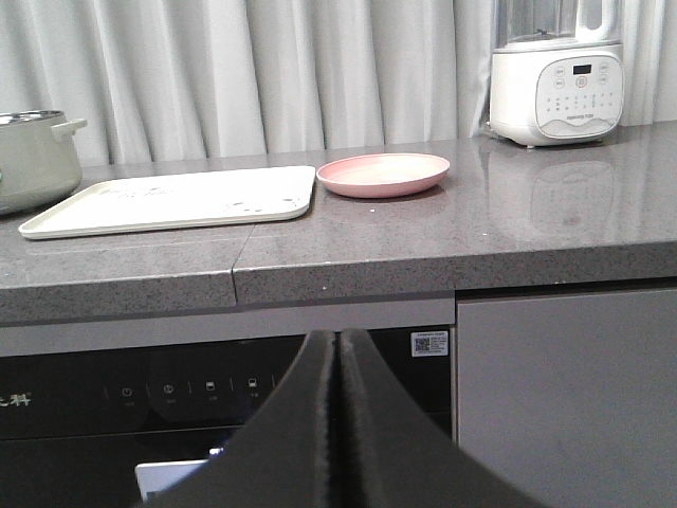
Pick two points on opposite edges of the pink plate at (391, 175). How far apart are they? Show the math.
Real size ≈ 18.8 cm
Edge pixels: (317, 175), (443, 175)
Apparent size = 443 − 317 = 126 px
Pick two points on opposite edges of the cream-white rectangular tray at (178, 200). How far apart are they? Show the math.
Real size ≈ 37.4 cm
Edge pixels: (43, 212), (311, 190)
Apparent size = √((311 − 43)² + (212 − 190)²) = 269 px
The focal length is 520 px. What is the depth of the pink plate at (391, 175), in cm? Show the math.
Distance from the camera = focal length × real size ÷ apparent size = 520 × 18.8 ÷ 126 = 77.6 cm
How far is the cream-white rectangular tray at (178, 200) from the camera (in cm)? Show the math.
Distance from the camera = focal length × real size ÷ apparent size = 520 × 37.4 ÷ 269 = 72.3 cm
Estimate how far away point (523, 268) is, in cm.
52.6
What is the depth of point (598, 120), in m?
0.900
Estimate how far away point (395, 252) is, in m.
0.542
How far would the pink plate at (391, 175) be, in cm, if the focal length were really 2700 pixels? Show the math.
Distance from the camera = focal length × real size ÷ apparent size = 2700 × 18.8 ÷ 126 = 402.9 cm
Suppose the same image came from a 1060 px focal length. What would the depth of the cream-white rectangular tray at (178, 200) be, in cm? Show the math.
Distance from the camera = focal length × real size ÷ apparent size = 1060 × 37.4 ÷ 269 = 147.4 cm
